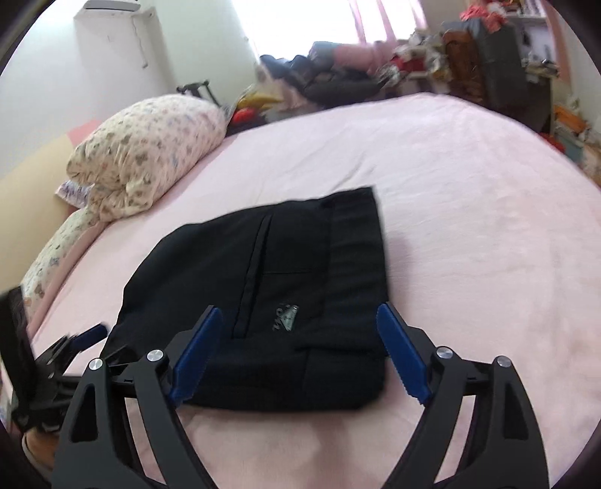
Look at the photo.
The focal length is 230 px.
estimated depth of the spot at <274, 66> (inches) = 46.4
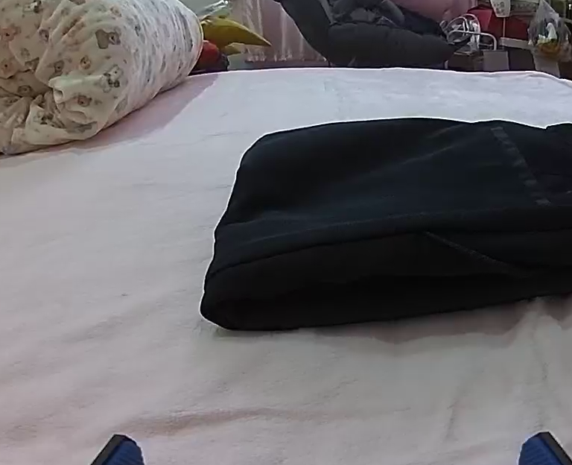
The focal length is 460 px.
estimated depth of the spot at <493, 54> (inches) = 76.6
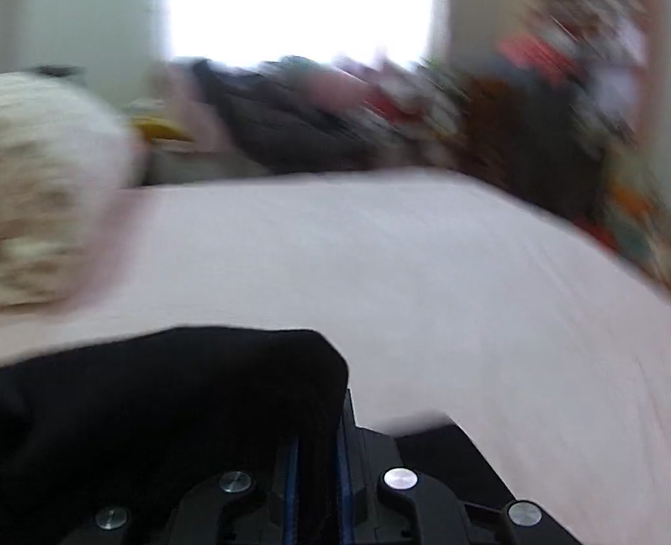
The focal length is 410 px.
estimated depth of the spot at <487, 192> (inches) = 45.4
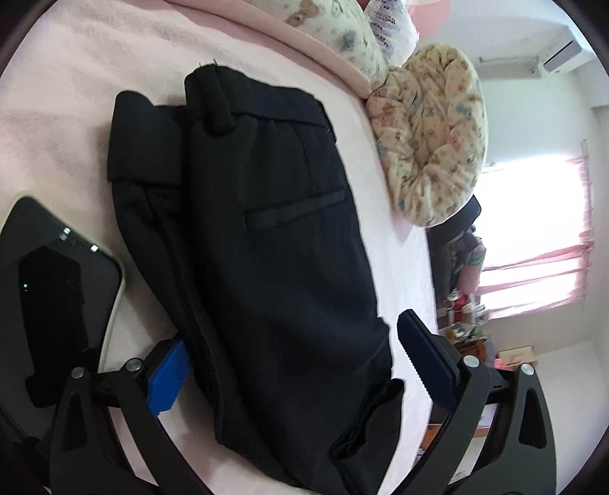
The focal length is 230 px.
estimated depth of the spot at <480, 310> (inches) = 79.3
